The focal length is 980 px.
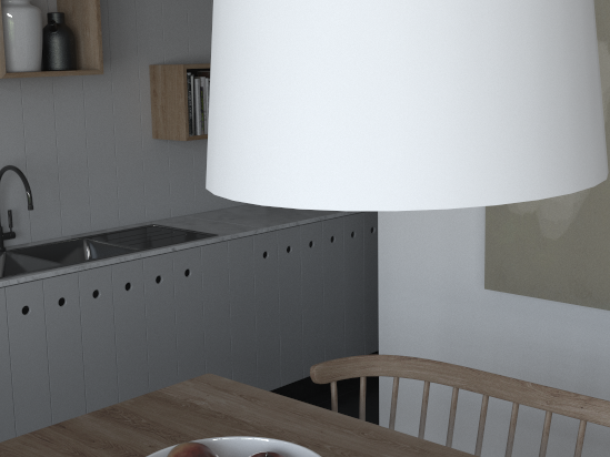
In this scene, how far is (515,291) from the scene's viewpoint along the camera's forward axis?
9.69ft

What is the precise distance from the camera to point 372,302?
16.6ft

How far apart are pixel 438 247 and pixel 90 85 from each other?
192cm

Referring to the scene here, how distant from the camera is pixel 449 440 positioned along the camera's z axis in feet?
7.36

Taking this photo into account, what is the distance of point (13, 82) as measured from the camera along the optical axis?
406 cm

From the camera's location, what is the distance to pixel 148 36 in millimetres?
4532

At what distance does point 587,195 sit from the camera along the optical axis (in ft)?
9.00

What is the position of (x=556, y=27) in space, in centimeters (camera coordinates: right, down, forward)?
(24, -19, 94)

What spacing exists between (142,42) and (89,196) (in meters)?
0.76

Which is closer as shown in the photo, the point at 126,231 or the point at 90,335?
the point at 90,335

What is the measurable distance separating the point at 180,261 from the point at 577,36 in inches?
127

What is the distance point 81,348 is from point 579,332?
189 centimetres

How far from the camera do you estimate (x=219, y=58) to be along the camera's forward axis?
1.02m

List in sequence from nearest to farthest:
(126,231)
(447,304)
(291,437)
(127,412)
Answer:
(291,437)
(127,412)
(447,304)
(126,231)

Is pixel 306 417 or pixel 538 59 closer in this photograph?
pixel 538 59

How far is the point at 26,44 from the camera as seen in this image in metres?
3.80

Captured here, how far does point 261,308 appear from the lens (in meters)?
4.46

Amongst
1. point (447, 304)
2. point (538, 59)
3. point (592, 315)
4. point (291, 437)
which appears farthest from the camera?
point (447, 304)

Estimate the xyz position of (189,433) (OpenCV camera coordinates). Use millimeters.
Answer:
(-241, 429, 2059)

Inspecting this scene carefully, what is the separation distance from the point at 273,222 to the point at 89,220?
0.84 meters

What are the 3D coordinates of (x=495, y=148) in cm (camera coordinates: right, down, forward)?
(18, -7, 91)

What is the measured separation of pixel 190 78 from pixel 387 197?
12.0ft

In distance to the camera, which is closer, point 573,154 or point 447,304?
point 573,154
